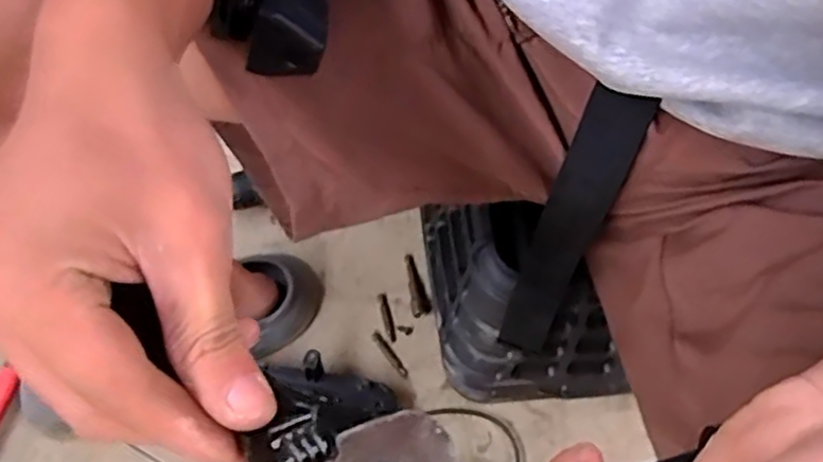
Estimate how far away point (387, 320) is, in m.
0.684
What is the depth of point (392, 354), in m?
0.669
